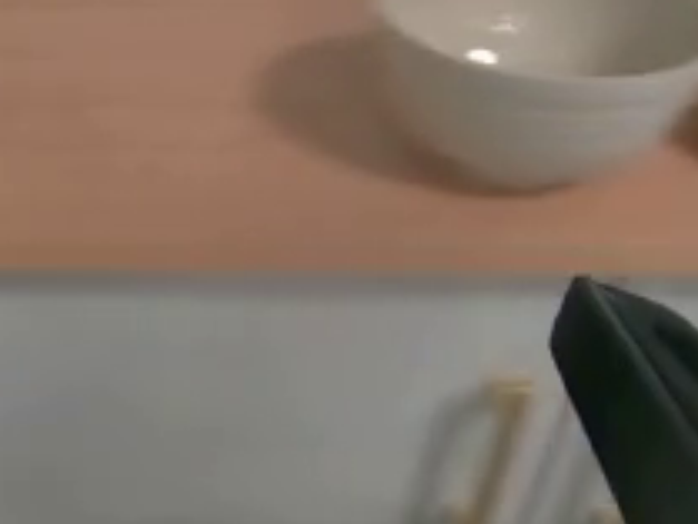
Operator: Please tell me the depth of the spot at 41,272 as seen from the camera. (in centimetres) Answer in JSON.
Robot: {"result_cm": 42.6}
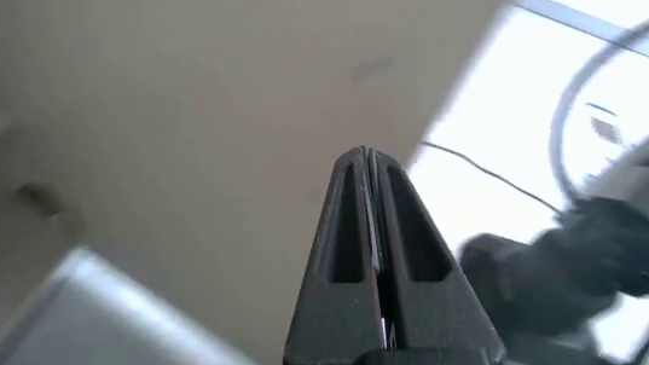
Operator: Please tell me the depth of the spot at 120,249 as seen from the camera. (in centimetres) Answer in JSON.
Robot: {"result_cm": 68.4}
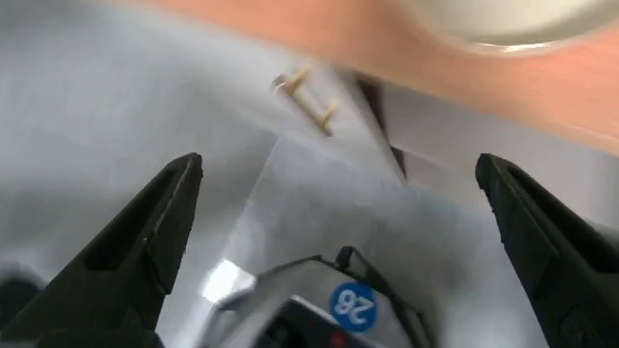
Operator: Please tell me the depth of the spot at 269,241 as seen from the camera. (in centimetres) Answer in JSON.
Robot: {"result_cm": 112.1}
